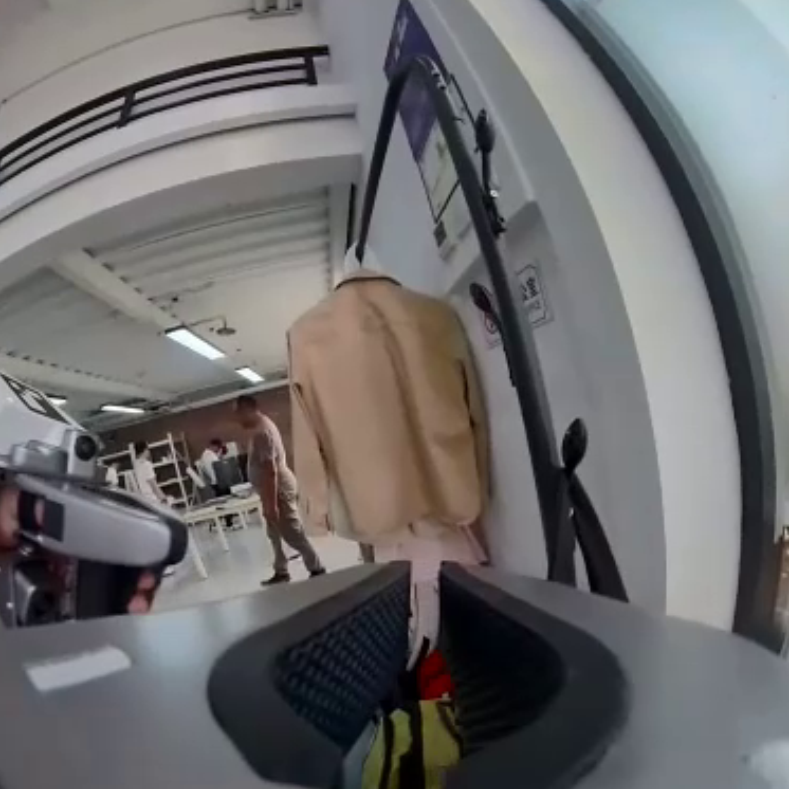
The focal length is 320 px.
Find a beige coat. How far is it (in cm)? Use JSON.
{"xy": [390, 413], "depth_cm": 87.9}
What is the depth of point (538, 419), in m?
0.275
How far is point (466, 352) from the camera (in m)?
0.882
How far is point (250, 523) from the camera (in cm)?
467.6
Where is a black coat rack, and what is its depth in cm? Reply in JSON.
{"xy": [572, 523], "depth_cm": 25.2}
